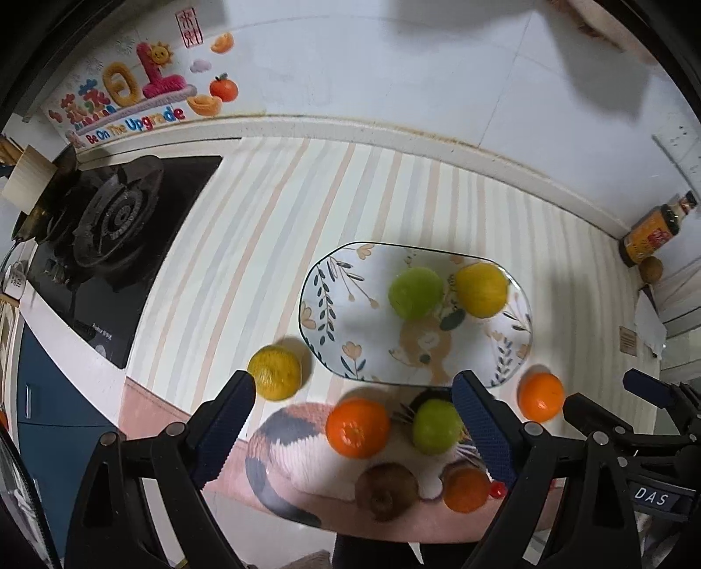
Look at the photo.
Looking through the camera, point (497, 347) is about 0.290m away.
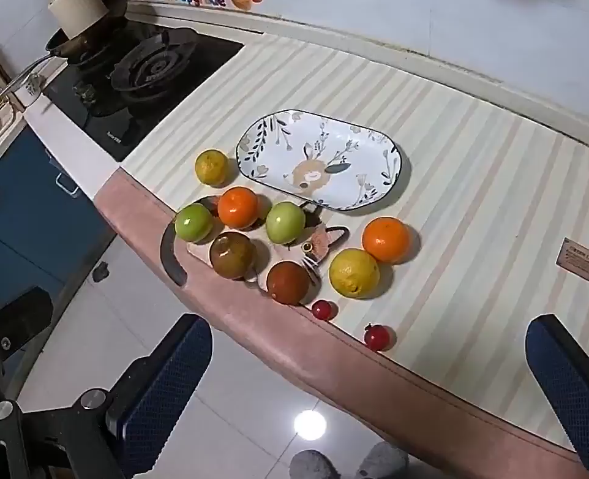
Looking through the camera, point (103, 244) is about 1.648m away.
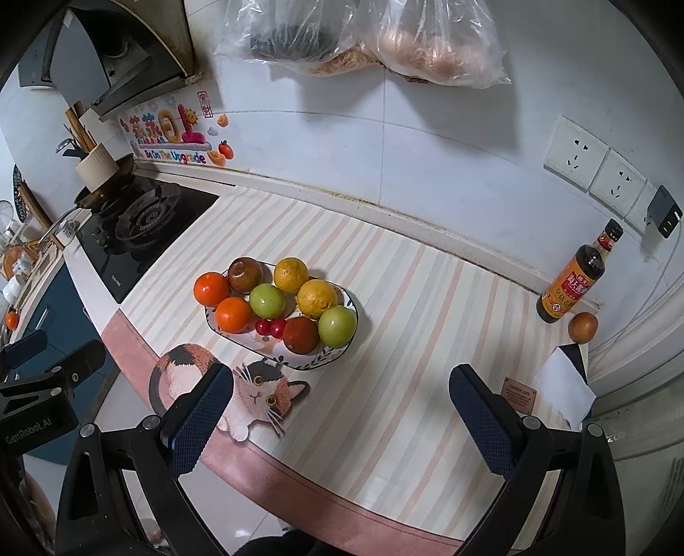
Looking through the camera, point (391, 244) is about 0.530m away.
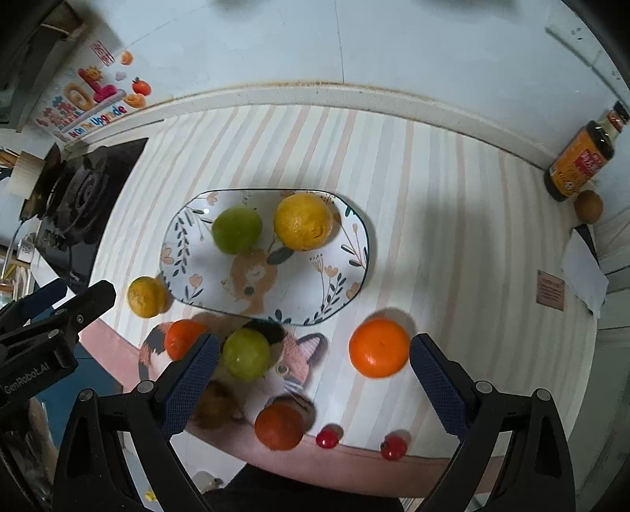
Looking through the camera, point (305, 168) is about 0.334m away.
